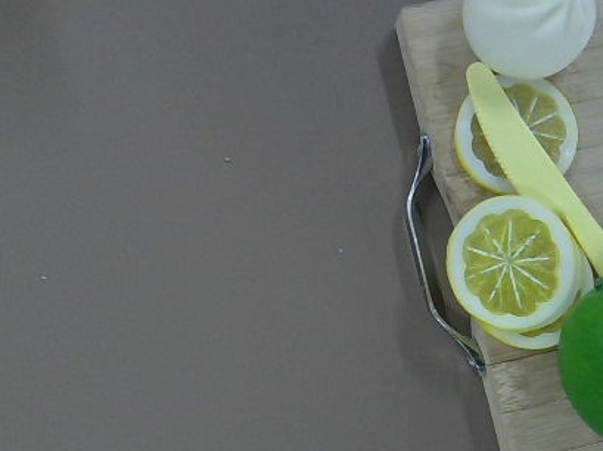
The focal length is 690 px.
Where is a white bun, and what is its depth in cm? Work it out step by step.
Position in the image: (530, 8)
Edge pixels: (464, 22), (595, 1)
Span in pixels = √((595 - 464)² + (22 - 1)²) = 133 px
Physical span ≈ 5.8 cm
Depth = focal length · physical span / span in pixels = 690 · 5.8 / 133 = 30.1 cm
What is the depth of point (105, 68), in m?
0.336
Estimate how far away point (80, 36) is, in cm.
33.7
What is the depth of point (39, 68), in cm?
33.5
